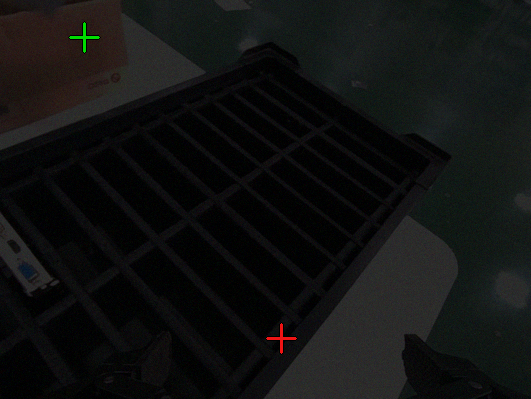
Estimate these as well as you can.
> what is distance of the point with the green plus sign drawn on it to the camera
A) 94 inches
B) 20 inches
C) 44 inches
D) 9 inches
B
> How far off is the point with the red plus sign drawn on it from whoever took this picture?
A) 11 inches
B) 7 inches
A
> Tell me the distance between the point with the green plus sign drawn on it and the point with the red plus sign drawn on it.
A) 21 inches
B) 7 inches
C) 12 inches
A
